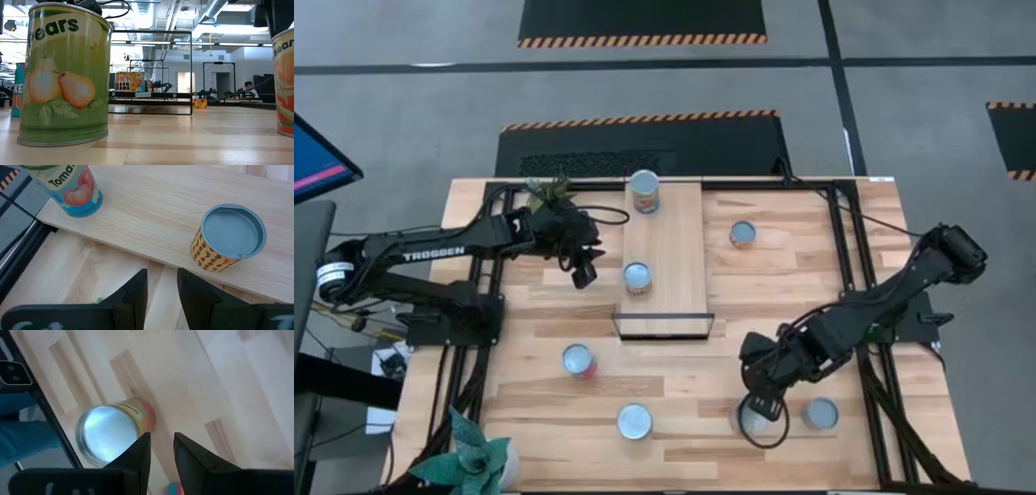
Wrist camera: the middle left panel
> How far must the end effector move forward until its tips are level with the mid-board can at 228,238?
5.6 cm
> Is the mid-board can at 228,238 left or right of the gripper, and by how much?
7.5 cm right
